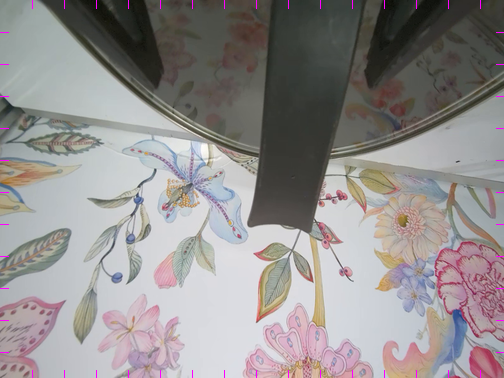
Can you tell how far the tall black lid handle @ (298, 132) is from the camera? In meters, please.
0.09 meters.
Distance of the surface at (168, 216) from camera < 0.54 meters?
Yes.
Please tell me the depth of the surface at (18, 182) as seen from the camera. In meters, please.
0.32 meters.
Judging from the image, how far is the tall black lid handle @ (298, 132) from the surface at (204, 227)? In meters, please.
0.25 meters.
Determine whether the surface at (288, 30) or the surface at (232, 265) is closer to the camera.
The surface at (288, 30).
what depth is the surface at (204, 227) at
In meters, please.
0.31 meters.
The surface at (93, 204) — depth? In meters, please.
0.31 meters.
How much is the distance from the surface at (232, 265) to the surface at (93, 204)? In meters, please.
0.21 meters.
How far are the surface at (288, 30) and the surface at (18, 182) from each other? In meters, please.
0.42 meters.
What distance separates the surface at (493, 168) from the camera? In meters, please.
0.30 meters.
